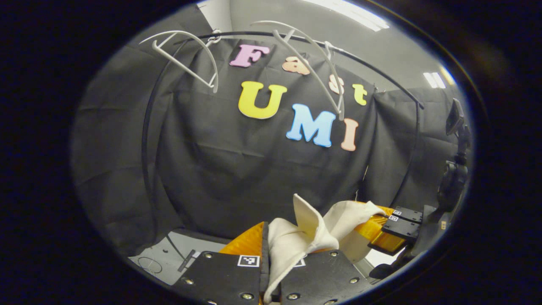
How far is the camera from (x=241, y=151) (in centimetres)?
81.1

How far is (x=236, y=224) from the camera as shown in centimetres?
81.0

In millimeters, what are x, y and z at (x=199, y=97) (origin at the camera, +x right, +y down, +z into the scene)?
(-492, -443, 765)

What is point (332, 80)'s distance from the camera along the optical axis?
91.1cm

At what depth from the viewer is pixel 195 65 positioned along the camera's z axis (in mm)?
760

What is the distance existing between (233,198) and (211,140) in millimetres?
442

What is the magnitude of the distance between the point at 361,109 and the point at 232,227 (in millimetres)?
1408

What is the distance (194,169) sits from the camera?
78.0 cm

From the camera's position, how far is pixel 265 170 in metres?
0.82

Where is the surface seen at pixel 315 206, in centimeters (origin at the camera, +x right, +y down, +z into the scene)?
(31.2, 41.2, 84.9)

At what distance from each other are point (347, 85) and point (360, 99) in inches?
6.47

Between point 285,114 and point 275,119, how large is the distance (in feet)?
0.27

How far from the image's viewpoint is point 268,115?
83.6 cm

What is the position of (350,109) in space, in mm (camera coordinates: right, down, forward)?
(610, -388, 856)

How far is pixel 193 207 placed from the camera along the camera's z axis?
786 millimetres

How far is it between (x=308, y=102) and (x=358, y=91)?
0.50 m

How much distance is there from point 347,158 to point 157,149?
141.5 centimetres

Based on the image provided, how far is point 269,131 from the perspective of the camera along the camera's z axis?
82.8cm
